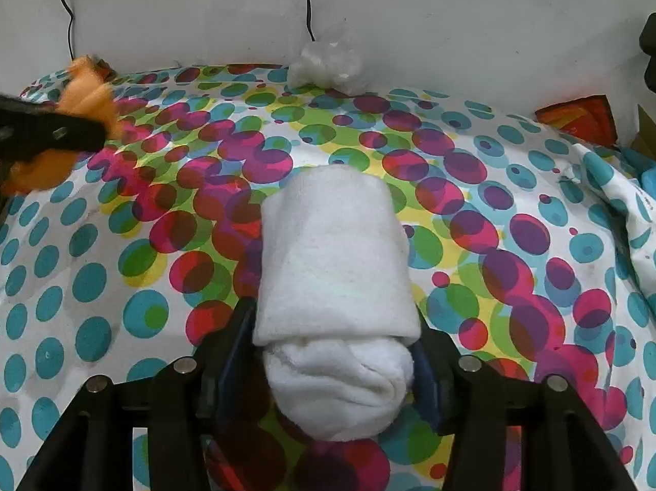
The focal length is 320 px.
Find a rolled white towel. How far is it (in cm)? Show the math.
Pixel: (333, 255)
Opposite edges: (257, 298), (416, 308)
Span in the image = sqrt((416 - 257)**2 + (308 - 298)**2) = 159 px
Actual span ~ 4.7 cm
Distance = focal length * actual span / span in the image = 320 * 4.7 / 159 = 9.5 cm
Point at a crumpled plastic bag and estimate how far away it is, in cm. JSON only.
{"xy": [324, 66], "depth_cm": 21.5}
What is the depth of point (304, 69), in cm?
22.2
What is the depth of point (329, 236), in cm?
9.1
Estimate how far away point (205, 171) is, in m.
0.179
